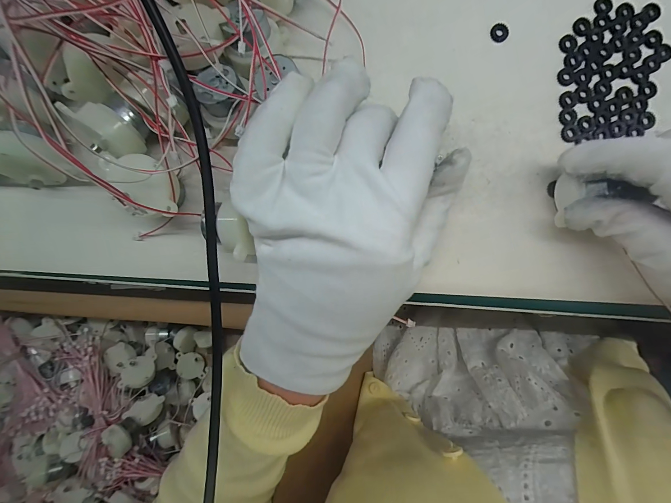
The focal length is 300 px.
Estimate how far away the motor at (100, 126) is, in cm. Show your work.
Edges: (54, 102), (145, 153)
Physical size ≈ 5.4 cm
Apparent size = √((145 - 54)² + (153 - 102)²) = 104 px
Depth = focal length × physical size / apparent size = 300 × 5.4 / 104 = 15.6 cm
